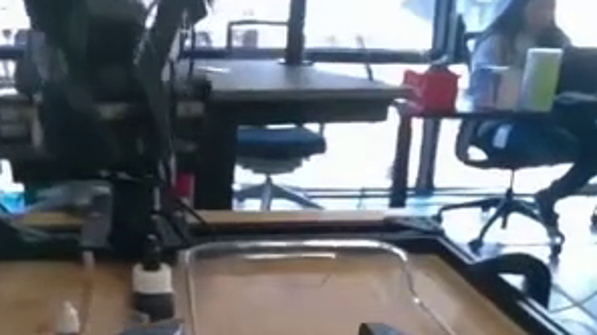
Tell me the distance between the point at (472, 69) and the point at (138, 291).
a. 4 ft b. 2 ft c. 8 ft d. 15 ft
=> c
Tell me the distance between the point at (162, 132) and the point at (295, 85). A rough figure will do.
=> 2 ft
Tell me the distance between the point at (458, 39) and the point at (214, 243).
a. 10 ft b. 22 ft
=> a
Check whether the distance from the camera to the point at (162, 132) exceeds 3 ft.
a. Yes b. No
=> b
